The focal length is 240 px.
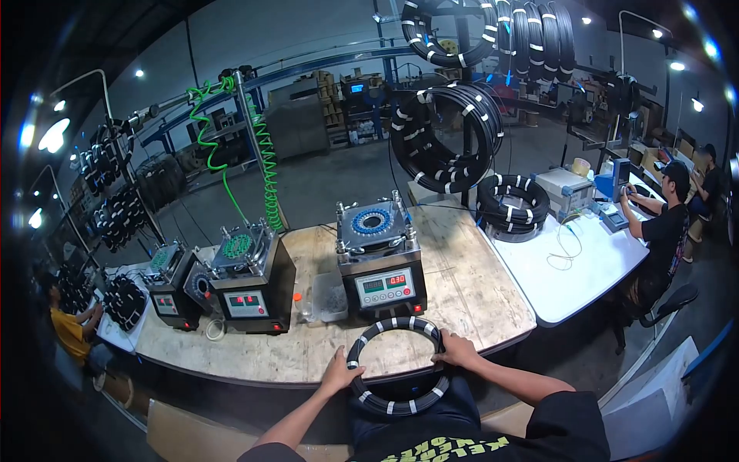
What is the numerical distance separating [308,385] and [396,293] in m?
0.399

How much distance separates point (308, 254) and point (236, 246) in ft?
1.234

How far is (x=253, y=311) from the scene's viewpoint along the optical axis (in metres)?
0.615

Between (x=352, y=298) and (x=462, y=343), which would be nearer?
(x=462, y=343)

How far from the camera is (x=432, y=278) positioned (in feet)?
2.644

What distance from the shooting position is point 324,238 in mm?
1059

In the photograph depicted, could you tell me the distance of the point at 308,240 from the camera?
105.9 cm

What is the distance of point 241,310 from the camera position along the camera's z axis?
61.2cm

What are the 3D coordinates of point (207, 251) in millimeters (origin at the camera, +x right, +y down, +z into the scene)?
(-842, 172, 879)

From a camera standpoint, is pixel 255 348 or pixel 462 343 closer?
pixel 462 343

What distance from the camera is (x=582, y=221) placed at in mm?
908

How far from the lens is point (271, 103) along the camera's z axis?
12.821 feet

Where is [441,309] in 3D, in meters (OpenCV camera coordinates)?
(0.177, 0.297, 0.694)

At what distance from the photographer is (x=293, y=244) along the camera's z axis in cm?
105.4

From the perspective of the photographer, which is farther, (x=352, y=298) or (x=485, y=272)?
(x=485, y=272)

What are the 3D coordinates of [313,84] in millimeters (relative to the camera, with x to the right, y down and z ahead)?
(-1403, -2536, 3948)

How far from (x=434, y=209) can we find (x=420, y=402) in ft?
2.727

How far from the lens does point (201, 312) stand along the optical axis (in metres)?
0.746

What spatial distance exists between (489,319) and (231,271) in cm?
80.0

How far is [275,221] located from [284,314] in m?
0.532

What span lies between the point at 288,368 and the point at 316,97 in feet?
13.725
